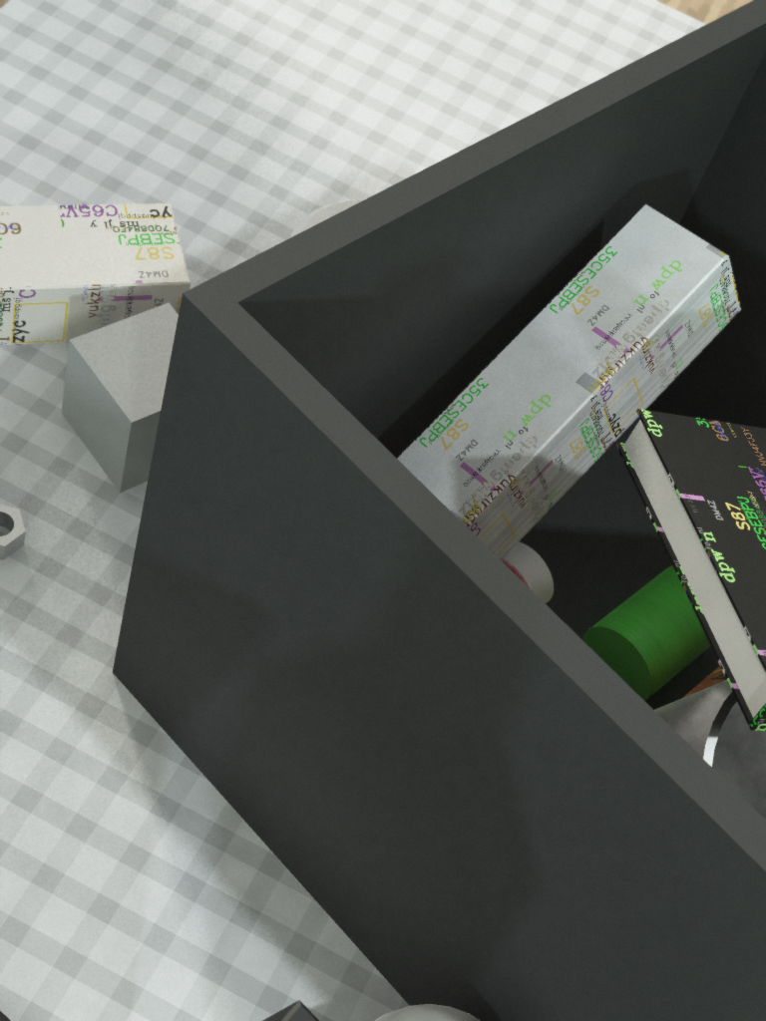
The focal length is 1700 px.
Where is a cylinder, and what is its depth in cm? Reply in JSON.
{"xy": [649, 635], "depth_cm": 68.7}
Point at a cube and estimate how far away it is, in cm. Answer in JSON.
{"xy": [120, 391], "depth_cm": 68.9}
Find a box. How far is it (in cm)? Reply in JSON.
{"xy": [574, 378], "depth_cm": 62.0}
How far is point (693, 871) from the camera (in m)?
0.447
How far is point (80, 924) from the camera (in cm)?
60.6
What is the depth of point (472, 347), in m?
0.662
